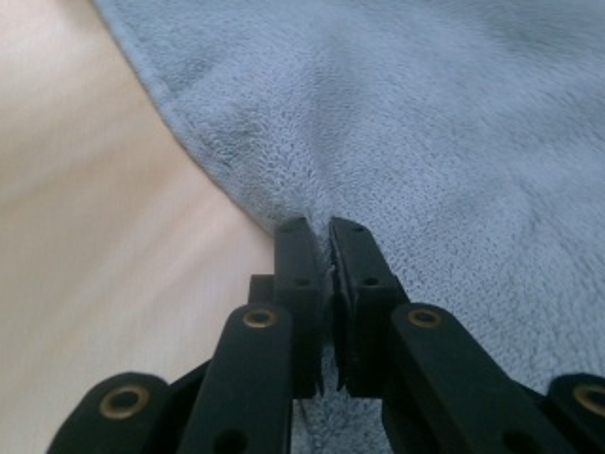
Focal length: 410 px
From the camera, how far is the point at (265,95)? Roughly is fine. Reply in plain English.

Roughly 0.13 metres.

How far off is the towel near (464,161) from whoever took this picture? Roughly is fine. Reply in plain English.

I'd estimate 0.13 metres.

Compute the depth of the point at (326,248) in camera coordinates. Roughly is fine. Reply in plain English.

0.10 metres, roughly.

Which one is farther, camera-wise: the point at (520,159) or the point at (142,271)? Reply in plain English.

The point at (520,159) lies farther out.

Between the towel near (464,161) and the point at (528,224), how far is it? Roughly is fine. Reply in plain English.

Somewhere around 0.03 metres.

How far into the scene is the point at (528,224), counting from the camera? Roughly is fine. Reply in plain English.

Estimated at 0.12 metres.

